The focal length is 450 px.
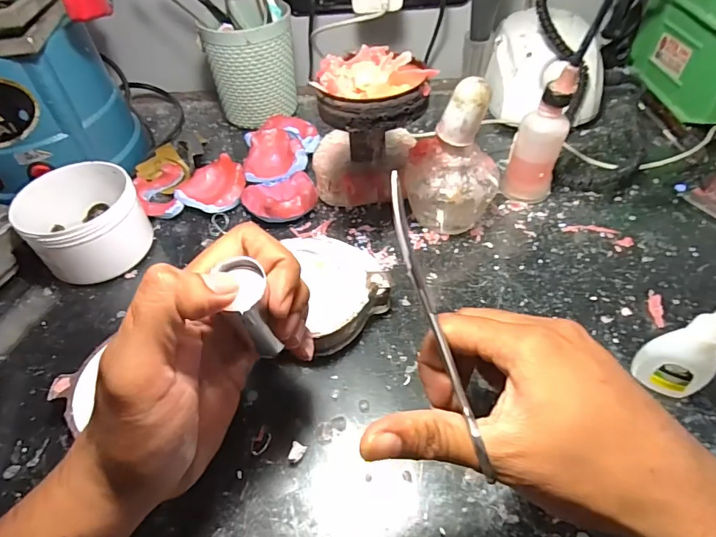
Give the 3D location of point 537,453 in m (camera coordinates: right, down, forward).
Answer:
(0.071, 0.074, 0.180)

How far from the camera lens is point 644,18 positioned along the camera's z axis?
557 mm

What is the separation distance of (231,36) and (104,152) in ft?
0.55

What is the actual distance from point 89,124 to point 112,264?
138mm

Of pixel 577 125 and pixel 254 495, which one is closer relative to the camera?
pixel 254 495

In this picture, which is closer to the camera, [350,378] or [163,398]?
[163,398]

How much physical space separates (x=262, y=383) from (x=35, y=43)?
309 millimetres

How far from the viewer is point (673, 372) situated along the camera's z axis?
0.895 ft

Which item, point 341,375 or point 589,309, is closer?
point 341,375

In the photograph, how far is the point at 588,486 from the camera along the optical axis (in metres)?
0.17

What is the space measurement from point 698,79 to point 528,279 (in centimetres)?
31.1

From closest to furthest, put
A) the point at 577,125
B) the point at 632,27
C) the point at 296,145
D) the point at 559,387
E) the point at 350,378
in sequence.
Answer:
1. the point at 559,387
2. the point at 350,378
3. the point at 296,145
4. the point at 577,125
5. the point at 632,27

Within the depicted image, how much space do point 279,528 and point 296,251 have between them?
185 mm

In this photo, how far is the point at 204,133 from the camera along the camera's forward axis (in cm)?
51.9

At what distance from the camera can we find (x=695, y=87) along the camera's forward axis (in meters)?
0.48

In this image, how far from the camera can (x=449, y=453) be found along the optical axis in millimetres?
180

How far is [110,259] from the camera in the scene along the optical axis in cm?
35.9

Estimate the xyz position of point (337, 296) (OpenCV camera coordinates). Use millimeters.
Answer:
(-15, 19, 308)

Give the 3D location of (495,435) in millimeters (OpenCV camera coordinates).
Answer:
(56, 68, 183)

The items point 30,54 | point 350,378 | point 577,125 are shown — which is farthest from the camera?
point 577,125

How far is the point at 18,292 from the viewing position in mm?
366

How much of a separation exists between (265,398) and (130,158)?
30.1cm

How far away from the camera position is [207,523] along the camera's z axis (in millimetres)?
239
